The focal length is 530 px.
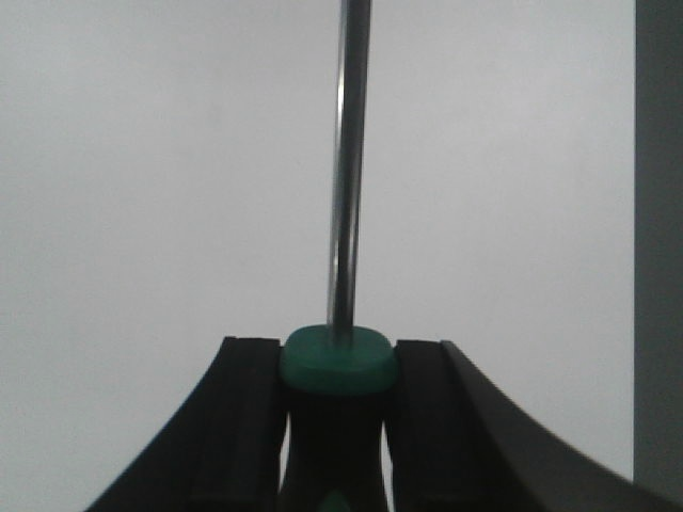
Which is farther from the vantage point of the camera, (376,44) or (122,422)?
(376,44)

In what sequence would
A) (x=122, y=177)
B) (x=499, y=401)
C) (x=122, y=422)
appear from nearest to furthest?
(x=499, y=401)
(x=122, y=422)
(x=122, y=177)

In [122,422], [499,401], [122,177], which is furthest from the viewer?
[122,177]

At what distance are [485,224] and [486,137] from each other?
2.01 inches

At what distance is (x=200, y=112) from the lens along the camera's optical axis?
0.311 meters

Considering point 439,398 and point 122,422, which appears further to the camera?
point 122,422

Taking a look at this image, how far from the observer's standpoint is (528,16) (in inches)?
12.30

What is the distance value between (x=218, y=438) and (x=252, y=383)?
16 millimetres

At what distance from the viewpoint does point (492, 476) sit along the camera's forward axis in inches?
2.93

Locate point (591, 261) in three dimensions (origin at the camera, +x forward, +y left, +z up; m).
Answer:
(0.289, -0.135, -0.012)

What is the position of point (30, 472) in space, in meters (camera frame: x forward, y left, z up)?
(0.278, 0.163, -0.122)

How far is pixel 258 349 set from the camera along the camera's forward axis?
0.110 m

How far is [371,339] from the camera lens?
116mm

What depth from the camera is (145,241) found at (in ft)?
0.980

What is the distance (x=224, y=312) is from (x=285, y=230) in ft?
0.183

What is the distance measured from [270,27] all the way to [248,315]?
0.171 metres

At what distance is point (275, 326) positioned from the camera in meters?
0.288

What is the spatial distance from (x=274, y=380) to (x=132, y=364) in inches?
8.49

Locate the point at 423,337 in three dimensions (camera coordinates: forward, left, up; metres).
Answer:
(0.284, -0.043, -0.053)

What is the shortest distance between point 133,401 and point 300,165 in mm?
156

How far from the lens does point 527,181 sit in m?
0.298

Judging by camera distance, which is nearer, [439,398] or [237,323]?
[439,398]

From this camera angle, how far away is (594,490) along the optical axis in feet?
0.216
